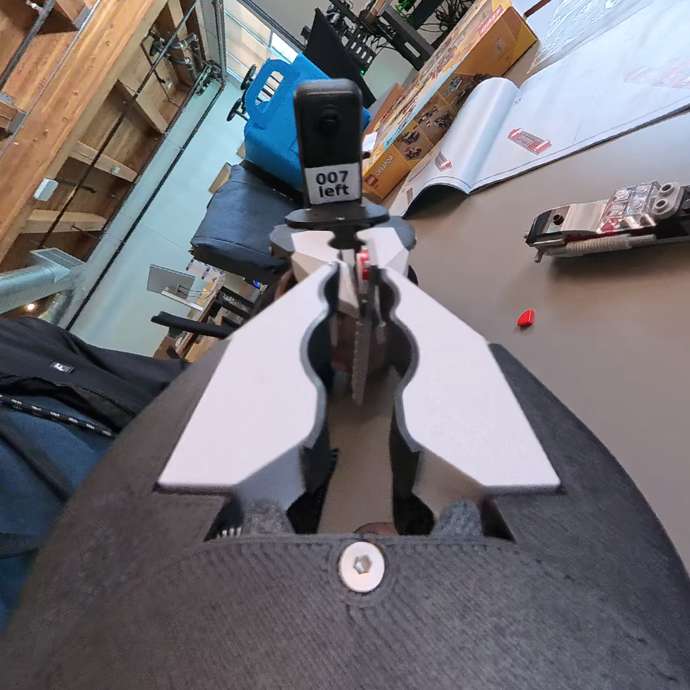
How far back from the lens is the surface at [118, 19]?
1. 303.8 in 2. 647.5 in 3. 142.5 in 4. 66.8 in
3
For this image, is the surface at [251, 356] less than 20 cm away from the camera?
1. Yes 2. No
1
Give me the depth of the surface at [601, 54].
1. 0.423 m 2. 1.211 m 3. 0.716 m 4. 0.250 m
4
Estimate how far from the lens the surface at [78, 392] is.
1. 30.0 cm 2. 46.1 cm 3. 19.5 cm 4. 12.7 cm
1
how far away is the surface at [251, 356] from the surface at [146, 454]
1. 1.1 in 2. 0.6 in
1
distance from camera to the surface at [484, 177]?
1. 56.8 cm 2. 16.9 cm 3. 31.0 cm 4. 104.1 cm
3
